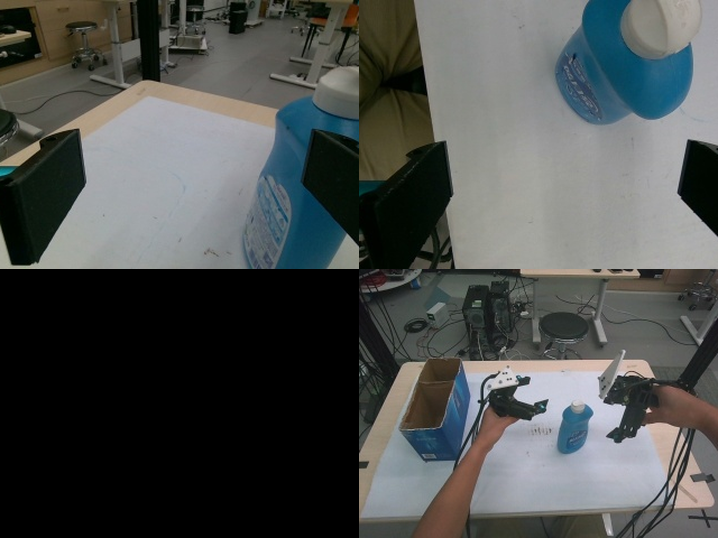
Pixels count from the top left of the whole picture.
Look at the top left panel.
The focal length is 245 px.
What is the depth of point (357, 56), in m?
2.815
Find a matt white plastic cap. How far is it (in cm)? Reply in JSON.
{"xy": [351, 91], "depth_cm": 13.2}
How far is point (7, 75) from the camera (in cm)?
217.9
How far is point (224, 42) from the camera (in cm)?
361.6
